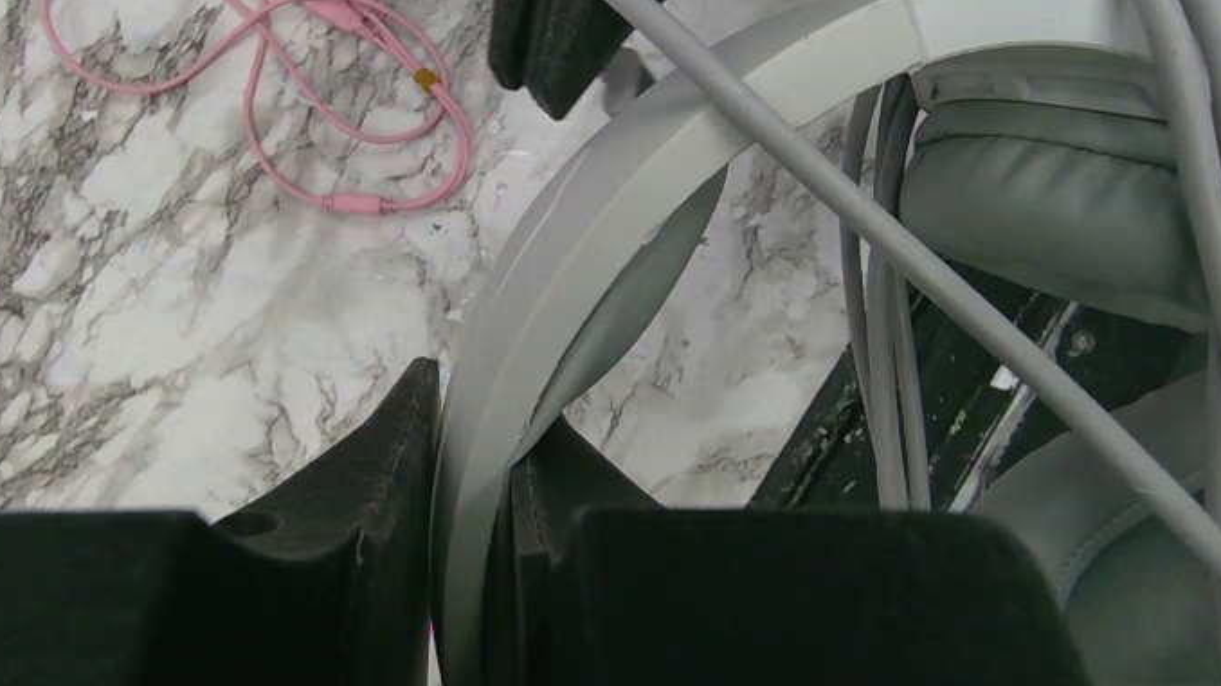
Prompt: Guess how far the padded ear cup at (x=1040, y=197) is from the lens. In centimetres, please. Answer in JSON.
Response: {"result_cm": 11.3}

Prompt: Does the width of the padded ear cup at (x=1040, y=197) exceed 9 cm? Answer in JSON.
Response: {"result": false}

